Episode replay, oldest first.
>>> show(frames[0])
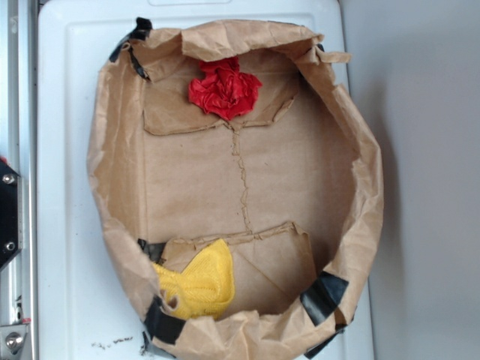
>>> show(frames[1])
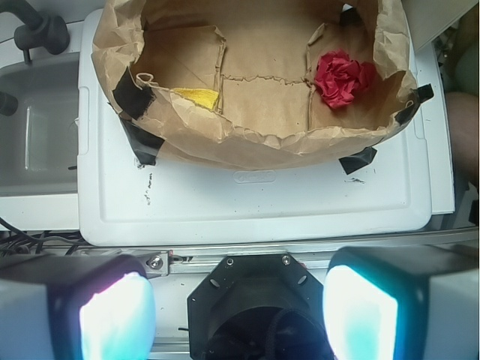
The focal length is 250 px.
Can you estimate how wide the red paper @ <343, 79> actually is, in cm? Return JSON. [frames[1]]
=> {"result_cm": 5.6}
